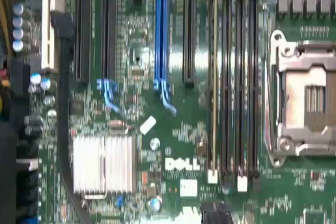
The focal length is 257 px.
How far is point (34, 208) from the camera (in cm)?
19.5
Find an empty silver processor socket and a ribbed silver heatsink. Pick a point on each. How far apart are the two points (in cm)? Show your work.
Empty silver processor socket: pixel (316, 101), depth ~ 19.2 cm
Ribbed silver heatsink: pixel (103, 163), depth ~ 19.0 cm
Offset in the image plane ~ 16.5 cm
Depth offset = 19.2 - 19.0 = 0.2 cm
Total distance = sqrt(offset in the image plane**2 + depth offset**2) = sqrt(16.5**2 + 0.2**2) = 16.5 cm
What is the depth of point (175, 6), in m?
0.20
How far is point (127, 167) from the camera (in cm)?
19.0
